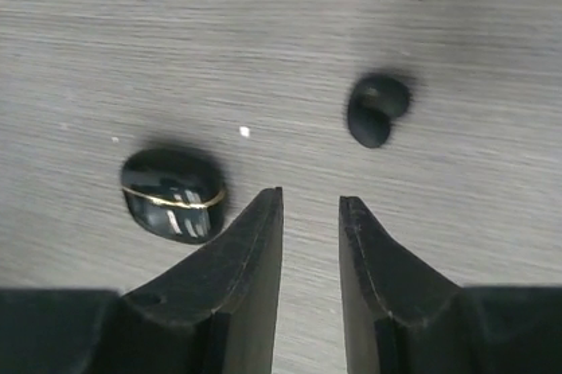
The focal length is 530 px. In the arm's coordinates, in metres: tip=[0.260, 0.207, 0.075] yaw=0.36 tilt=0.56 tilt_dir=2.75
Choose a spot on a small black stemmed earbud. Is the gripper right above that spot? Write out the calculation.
Small black stemmed earbud: pixel (379, 98)
Where the gripper would land: (367, 132)
Offset right in the picture ≈ 0.002 m
Offset up in the picture ≈ 0.012 m
Picture right, in the arm's axes = (cos(yaw), sin(yaw)) = (cos(0.36), sin(0.36)) = (0.936, 0.352)
Picture up, in the arm's axes = (-sin(yaw), cos(yaw)) = (-0.352, 0.936)
Move = offset right · picture right + offset up · picture up = 0.002 · (0.936, 0.352) + 0.012 · (-0.352, 0.936) = (-0.002, 0.012) m
Target = tip + move = (0.260, 0.207) + (-0.002, 0.012) = (0.258, 0.219) m
Distance to move = √((-0.002)² + 0.012²) = 0.012 m
Lined up (within 0.02 m)? 0.012 < 0.02, so yes
